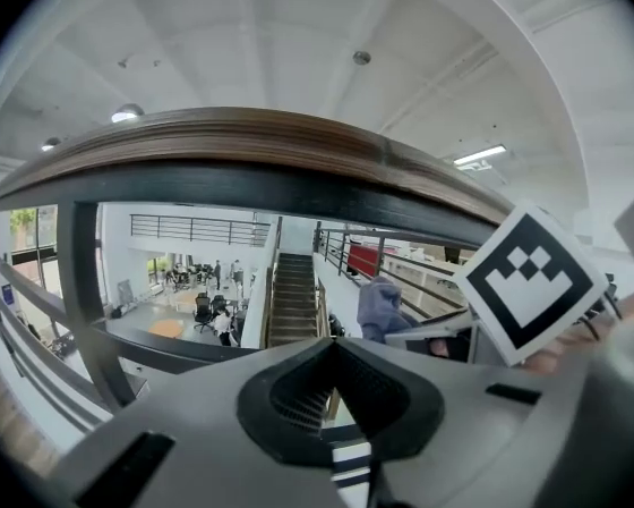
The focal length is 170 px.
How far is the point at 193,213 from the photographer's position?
577.5 centimetres

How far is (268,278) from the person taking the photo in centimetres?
437.0

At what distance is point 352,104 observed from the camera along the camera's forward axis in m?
2.886

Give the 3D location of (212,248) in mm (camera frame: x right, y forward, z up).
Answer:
(-3857, 5873, 183)

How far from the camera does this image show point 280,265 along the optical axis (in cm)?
570.8

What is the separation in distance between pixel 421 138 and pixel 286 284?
17.684 feet

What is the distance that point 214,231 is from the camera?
235.87 inches

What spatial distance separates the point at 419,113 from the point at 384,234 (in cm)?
282.6

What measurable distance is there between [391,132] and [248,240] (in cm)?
581.6

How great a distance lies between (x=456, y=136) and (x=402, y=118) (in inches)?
51.80

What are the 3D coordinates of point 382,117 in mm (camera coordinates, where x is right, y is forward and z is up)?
(1391, 3054, 3067)

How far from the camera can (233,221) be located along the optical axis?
598.7 cm

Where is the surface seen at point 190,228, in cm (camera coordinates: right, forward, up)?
(-472.6, 568.7, 93.6)

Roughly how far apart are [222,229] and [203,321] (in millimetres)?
3332

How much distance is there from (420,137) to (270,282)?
5186mm

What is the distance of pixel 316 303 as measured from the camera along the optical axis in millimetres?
4891

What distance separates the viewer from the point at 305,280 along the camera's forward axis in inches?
214.11

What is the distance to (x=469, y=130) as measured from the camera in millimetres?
2244
